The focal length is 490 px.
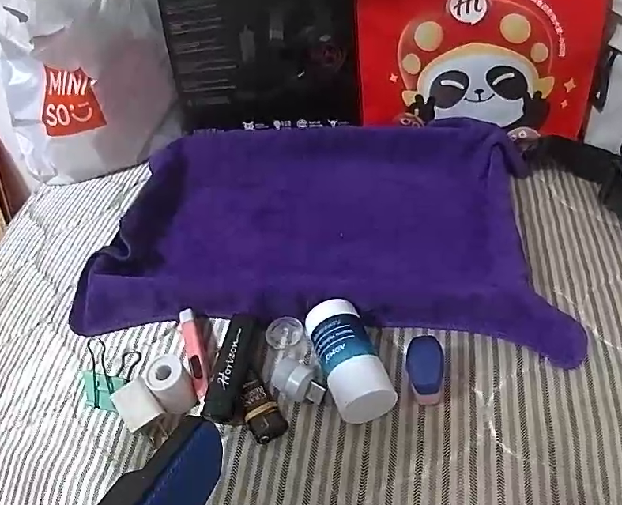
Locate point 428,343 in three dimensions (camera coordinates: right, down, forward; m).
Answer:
(0.069, 0.054, 0.277)

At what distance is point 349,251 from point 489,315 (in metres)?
0.129

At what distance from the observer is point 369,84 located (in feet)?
1.500

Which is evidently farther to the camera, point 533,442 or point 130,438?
point 130,438

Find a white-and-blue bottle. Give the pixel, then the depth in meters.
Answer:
[351,361], 0.278 meters

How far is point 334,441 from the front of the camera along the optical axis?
279 millimetres

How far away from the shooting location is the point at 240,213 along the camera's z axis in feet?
1.459

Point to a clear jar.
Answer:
(288,340)

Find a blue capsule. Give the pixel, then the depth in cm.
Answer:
[424, 369], 26.6 cm

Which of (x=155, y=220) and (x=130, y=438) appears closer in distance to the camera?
(x=130, y=438)

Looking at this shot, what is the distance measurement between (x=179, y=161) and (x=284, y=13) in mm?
181

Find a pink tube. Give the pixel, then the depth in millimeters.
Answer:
[193, 349], 332 millimeters

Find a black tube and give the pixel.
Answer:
(228, 369)

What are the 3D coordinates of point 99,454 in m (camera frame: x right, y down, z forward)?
(-0.156, 0.133, 0.297)

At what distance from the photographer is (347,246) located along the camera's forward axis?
15.44 inches

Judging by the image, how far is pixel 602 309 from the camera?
306 mm

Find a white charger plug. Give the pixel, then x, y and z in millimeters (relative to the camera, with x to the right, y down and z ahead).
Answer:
[136, 401], at (-118, 92, 294)

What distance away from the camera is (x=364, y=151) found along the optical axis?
0.463 metres

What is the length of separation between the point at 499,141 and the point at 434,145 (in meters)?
0.063

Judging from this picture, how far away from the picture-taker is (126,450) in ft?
0.974

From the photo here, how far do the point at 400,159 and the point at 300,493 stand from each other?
0.315 meters

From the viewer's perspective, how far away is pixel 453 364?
0.301 m

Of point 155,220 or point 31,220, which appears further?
point 31,220
